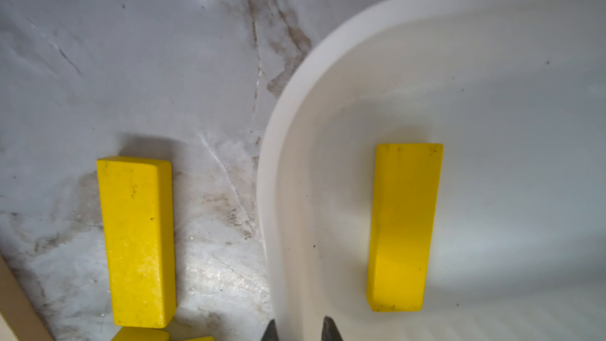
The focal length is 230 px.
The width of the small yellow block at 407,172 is 31 millimeters.
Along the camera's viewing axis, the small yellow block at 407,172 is 116 millimeters out.
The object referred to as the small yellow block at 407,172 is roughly 87 millimeters long.
